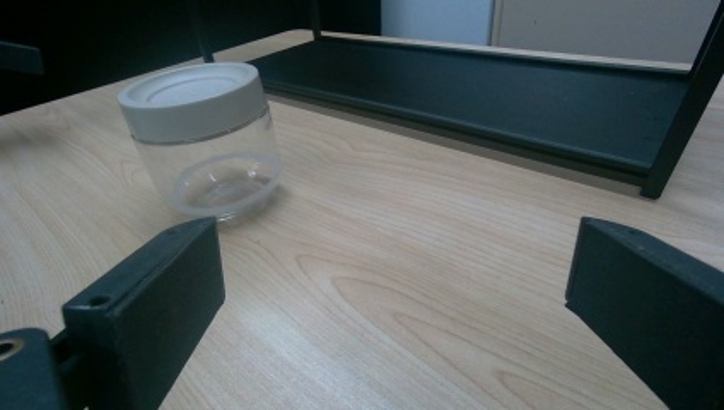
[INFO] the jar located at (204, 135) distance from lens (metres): 0.195
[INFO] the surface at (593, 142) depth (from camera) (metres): 0.260
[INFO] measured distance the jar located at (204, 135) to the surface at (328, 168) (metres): 0.110
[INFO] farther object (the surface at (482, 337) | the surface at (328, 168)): surface at (328, 168)
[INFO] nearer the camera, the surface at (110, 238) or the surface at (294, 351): surface at (294, 351)
